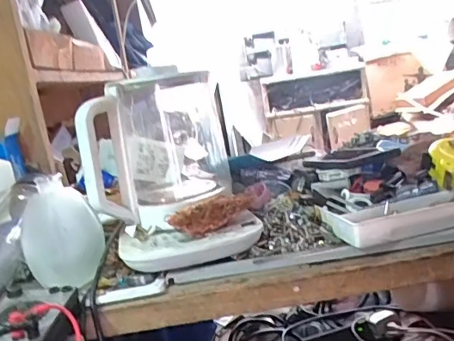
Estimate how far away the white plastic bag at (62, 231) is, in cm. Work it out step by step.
Edge pixels: (59, 173), (59, 288)
Actual span ~ 13.2 cm
Span in pixels = 288 - 173 = 115 px
Focal length ~ 490 px
Distance from the camera = focal length * actual span / span in pixels = 490 * 13.2 / 115 = 56.2 cm
